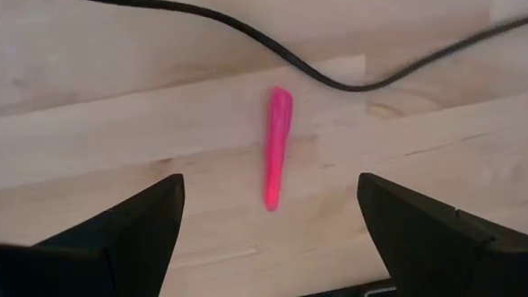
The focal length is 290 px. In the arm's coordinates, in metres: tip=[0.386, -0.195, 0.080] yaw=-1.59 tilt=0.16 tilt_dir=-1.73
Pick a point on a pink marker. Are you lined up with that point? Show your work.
Pink marker: pixel (278, 144)
Spot straight below the gripper: (242, 120)
Error right in the image ≈ 0.021 m
Error up in the image ≈ -0.016 m
Image right, in the arm's axes = (cos(yaw), sin(yaw)) = (cos(-1.59), sin(-1.59)) = (-0.019, -1.000)
Image up, in the arm's axes = (-sin(yaw), cos(yaw)) = (1.000, -0.019)
Move = error right · image right + error up · image up = 0.021 · (-0.019, -1.000) + (-0.016) · (1.000, -0.019) = (-0.016, -0.021) m
Goal = tip + move = (0.386, -0.195) + (-0.016, -0.021) = (0.370, -0.216) m
Length of the move = √((-0.016)² + (-0.021)²) = 0.026 m
Lined up (within 0.02 m)? 0.026 ≥ 0.02, so no
